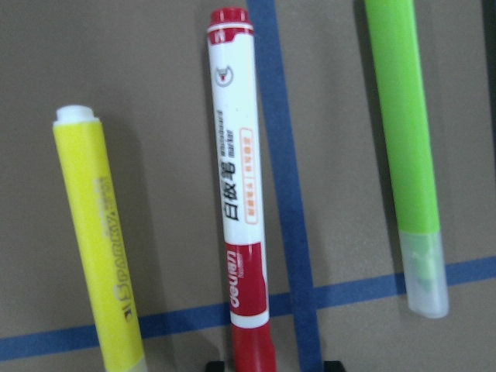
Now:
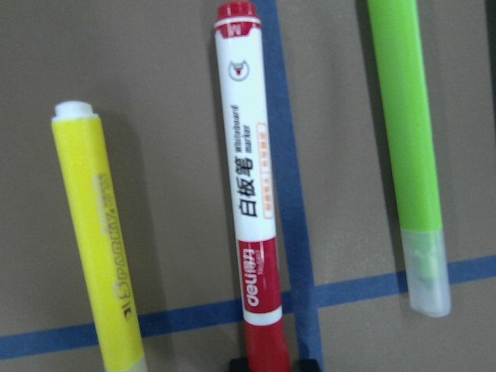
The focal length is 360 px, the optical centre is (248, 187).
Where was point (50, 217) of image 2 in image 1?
[51, 219]
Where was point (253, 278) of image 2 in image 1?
moved
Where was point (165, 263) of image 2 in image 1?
[165, 265]
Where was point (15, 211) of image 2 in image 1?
[17, 213]
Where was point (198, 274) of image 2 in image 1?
[198, 276]
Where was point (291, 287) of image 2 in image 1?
[291, 288]
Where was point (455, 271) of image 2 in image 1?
[453, 272]
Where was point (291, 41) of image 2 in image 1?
[289, 45]
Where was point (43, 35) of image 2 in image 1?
[44, 39]
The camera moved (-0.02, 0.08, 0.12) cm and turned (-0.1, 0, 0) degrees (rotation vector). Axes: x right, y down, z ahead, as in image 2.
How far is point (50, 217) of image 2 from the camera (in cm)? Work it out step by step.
In image 1: (51, 219)
Lens distortion: small
Without the rotation = (51, 219) rotated by (0.1, 0, 0) degrees = (51, 218)
Shift in x = 51 − 50 = 1 px, too small to triangulate
Estimated depth ≈ 13.8 cm
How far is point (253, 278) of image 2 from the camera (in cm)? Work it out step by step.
In image 1: it moved, so can't triangulate
Estimated depth ≈ 13.2 cm
